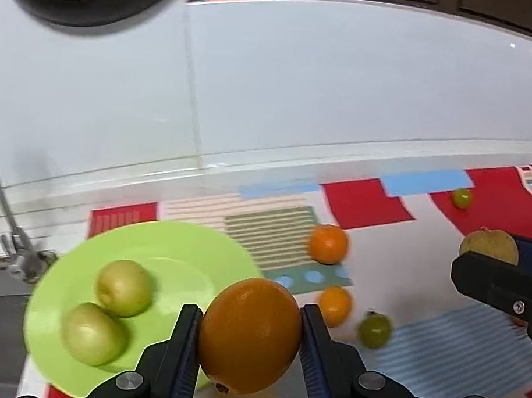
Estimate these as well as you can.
(1) Can you confirm whether the orange near (252, 325) is narrower than 8.4 centimetres? Format: JSON
Solution: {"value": true}
(2) The green plate near (190, 262) is the target. Does the orange near (252, 325) need to go farther from the camera or closer to it to reach it? Answer with one word. Format: JSON
Solution: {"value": "farther"}
